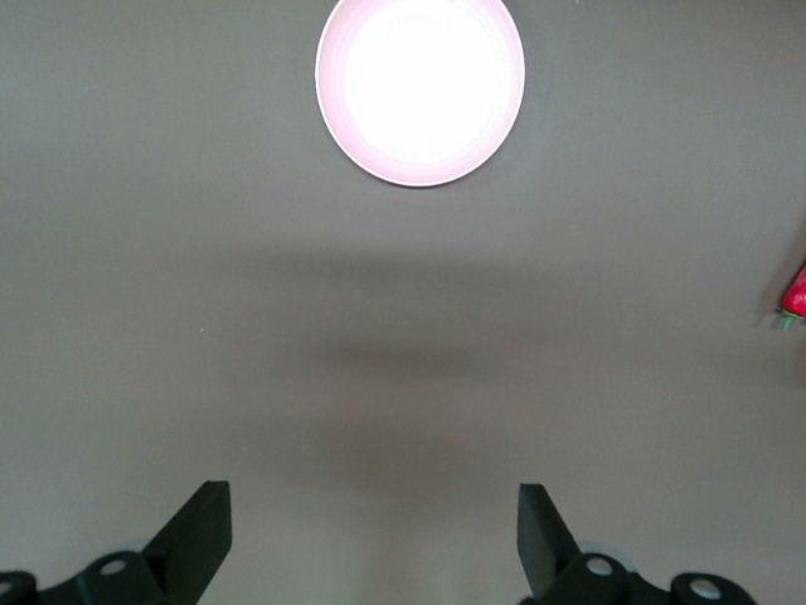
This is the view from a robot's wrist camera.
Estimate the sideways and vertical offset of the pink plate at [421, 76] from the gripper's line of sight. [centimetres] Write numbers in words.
two centimetres to the right, twenty-six centimetres up
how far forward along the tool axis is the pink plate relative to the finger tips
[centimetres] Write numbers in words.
thirty-three centimetres
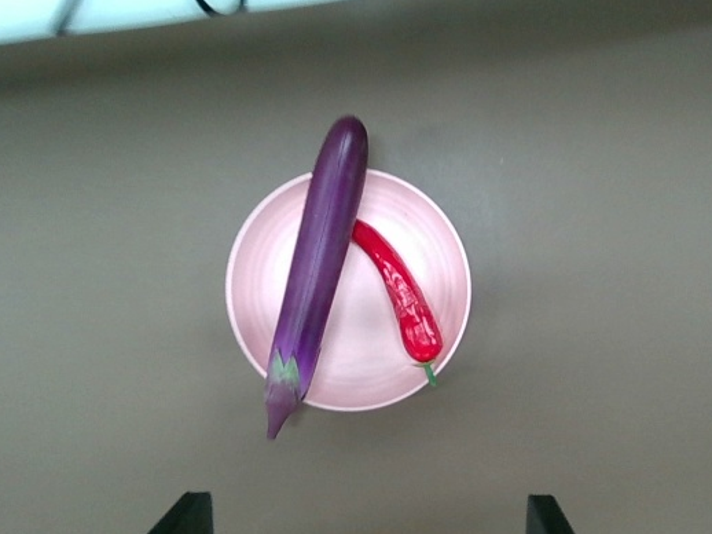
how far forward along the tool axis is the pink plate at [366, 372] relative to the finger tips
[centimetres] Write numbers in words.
twenty-nine centimetres
